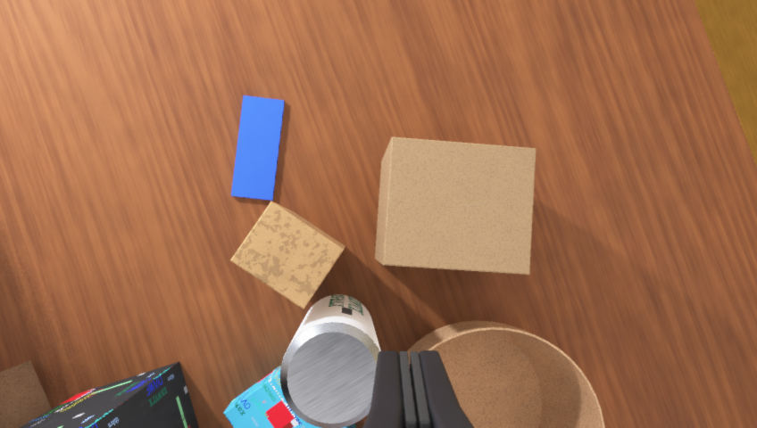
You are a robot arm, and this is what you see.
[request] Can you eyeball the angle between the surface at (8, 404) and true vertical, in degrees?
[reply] 0
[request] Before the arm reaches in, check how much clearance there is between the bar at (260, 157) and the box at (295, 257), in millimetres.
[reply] 19
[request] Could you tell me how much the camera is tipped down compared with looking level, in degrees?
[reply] 86
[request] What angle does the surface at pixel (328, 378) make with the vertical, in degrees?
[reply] 90
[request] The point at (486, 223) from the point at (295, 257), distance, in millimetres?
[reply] 113
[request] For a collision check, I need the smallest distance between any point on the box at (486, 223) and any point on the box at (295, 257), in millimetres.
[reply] 23
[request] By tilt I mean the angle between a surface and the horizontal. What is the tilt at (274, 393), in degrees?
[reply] 0
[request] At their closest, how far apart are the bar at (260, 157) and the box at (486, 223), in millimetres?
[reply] 80
